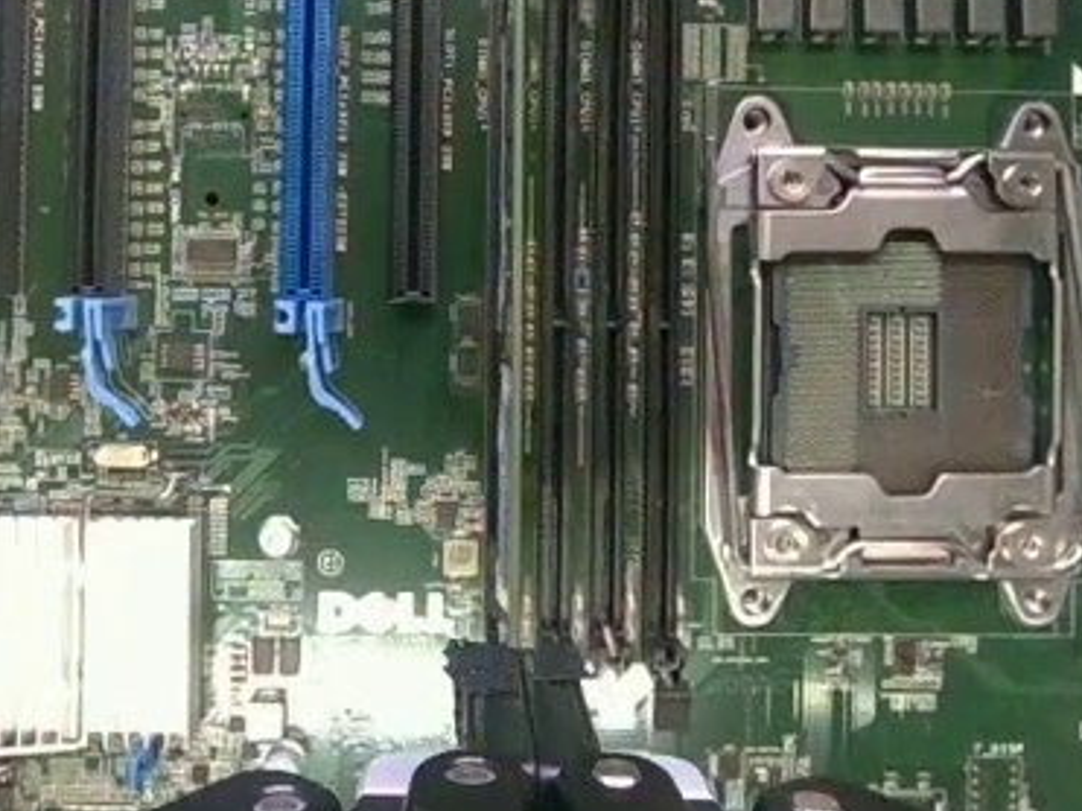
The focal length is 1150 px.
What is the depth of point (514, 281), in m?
0.223
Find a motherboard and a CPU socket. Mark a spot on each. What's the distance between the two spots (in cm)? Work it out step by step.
Motherboard: at (590, 132), depth: about 22.5 cm
CPU socket: at (902, 351), depth: about 22.4 cm
Gap across the image: about 7.4 cm
Depth gap = 22.5 - 22.4 = 0.1 cm
Straight-line distance = sqrt(gap across the image^2 + depth gap^2) = sqrt(7.4^2 + 0.1^2) = 7.4 cm
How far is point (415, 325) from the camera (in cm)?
22.5
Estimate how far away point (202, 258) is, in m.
0.225
